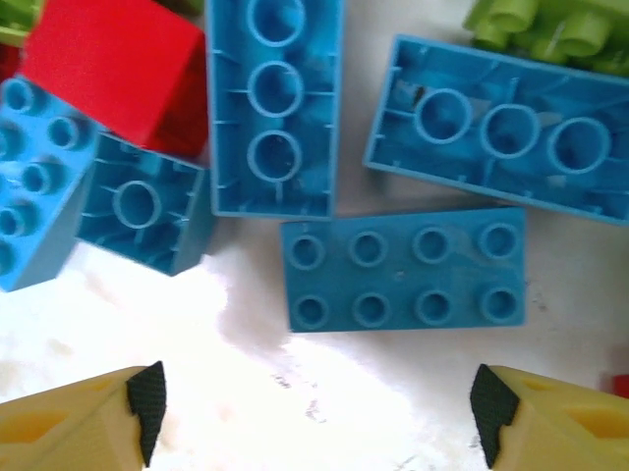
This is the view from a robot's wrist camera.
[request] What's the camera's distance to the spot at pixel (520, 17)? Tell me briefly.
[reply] Its depth is about 8.3 centimeters.
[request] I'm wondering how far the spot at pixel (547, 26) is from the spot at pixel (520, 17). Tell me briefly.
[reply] 1.1 centimeters or so.
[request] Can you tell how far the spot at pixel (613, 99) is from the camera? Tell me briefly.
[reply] The camera is 9.1 centimeters from the spot at pixel (613, 99).
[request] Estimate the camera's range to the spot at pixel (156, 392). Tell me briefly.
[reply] It's 9.0 centimeters away.
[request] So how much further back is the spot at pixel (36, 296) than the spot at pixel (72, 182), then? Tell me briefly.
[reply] 2.7 centimeters more distance.
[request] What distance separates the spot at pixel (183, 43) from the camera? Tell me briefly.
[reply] Estimated at 9.1 centimeters.
